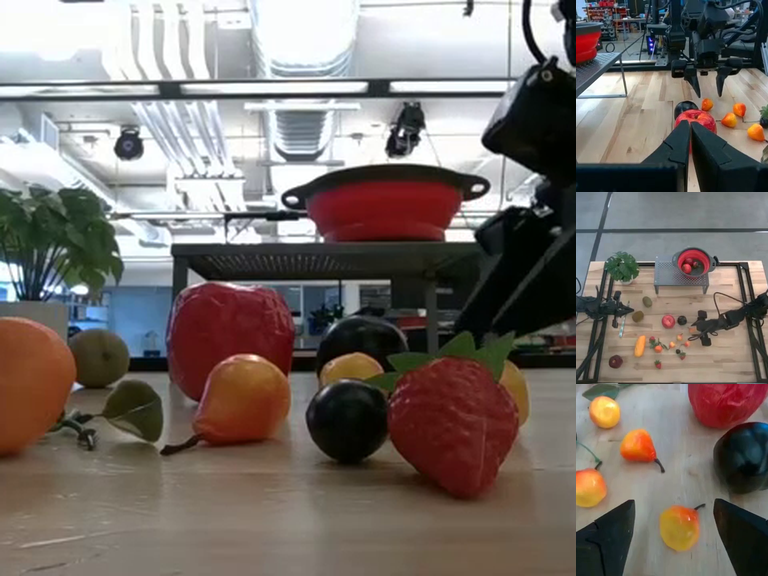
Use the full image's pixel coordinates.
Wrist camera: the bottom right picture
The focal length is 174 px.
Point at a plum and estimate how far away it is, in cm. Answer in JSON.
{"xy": [752, 456], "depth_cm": 12.4}
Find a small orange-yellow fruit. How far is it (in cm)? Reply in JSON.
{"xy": [679, 527], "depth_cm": 11.6}
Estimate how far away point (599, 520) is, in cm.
7.6
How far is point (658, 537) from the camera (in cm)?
13.6
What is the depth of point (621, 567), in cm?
8.1
